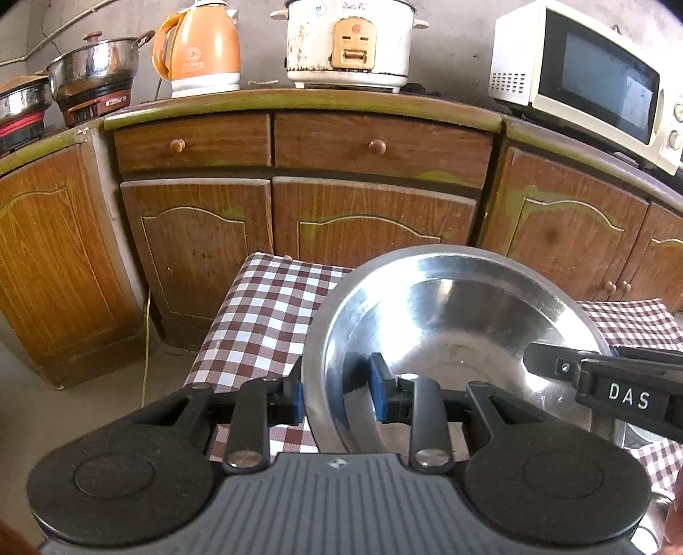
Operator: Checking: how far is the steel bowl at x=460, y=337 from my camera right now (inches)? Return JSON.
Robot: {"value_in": 7.3}
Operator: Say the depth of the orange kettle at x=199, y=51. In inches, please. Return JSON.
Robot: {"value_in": 18.6}
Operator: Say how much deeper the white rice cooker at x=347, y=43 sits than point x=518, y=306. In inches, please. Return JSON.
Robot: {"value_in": 10.7}
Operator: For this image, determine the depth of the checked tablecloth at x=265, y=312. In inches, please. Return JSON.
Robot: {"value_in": 15.0}
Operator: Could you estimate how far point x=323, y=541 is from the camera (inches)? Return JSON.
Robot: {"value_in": 1.5}
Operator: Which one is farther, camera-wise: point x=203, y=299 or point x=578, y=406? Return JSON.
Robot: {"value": "point x=203, y=299"}
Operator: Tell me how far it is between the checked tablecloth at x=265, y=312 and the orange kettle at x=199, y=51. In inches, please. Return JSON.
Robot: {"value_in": 22.3}
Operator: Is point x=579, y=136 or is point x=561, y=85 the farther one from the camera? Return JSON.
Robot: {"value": "point x=579, y=136"}
